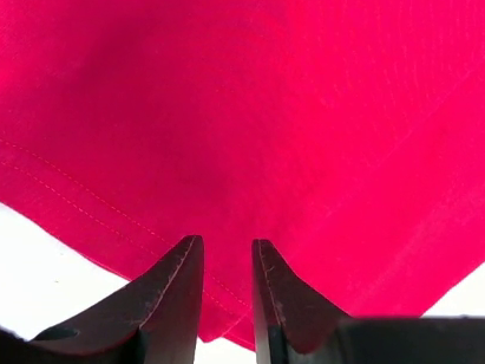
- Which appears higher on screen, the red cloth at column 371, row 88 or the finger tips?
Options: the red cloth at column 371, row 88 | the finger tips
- the red cloth at column 371, row 88
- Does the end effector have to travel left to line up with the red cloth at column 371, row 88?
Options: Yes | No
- No
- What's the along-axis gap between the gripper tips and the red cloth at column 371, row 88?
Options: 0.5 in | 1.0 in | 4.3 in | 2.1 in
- 2.1 in
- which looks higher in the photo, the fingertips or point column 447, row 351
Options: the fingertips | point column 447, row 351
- the fingertips
